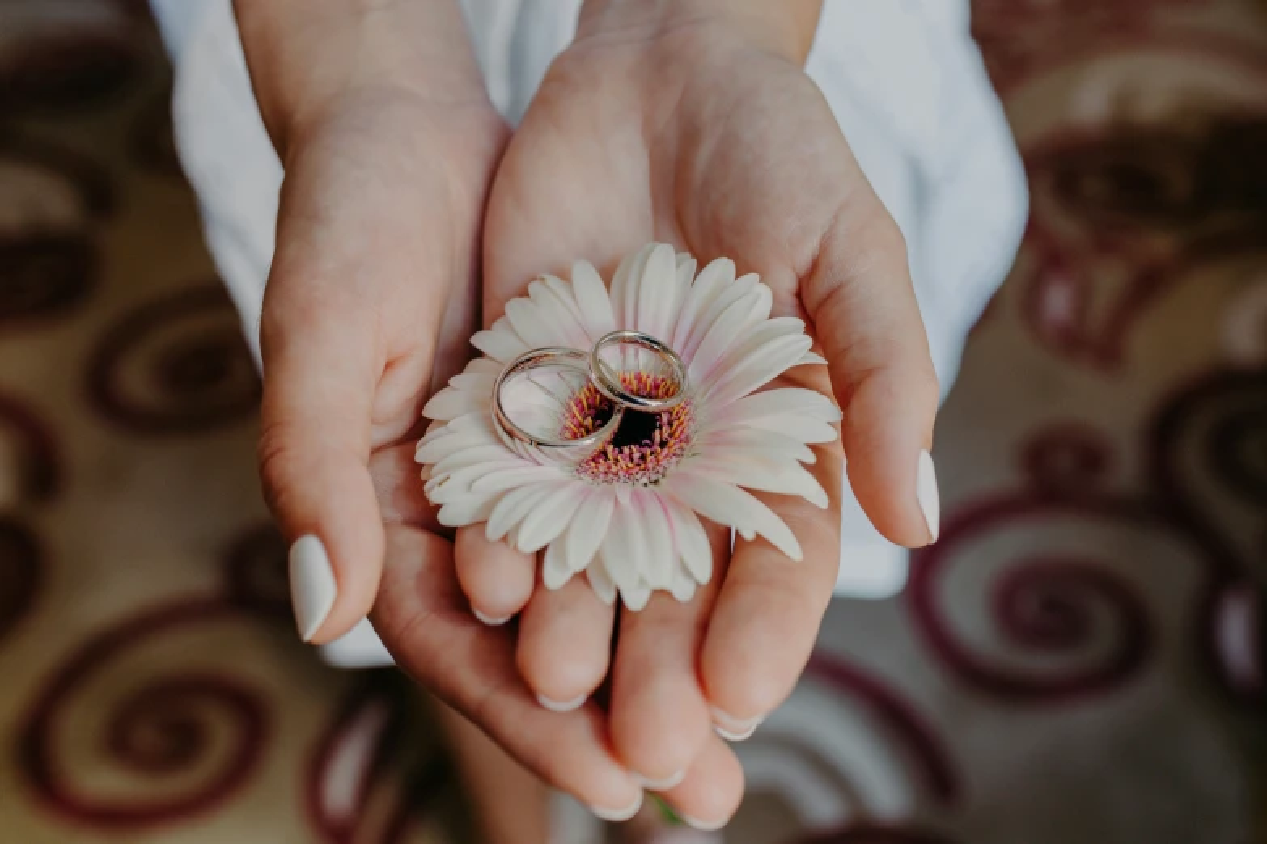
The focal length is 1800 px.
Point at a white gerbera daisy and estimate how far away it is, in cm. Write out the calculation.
Position in the image: (643, 451)
Edge pixels: (432, 503), (824, 361)
Apparent span = √((824 − 432)² + (503 − 361)²) = 417 px
True span ≈ 7.0 cm
Depth = focal length × true span ÷ apparent span = 1800 × 7.0 ÷ 417 = 30.2 cm
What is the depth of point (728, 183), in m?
0.330
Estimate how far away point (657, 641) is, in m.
0.275
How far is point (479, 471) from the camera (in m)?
0.297
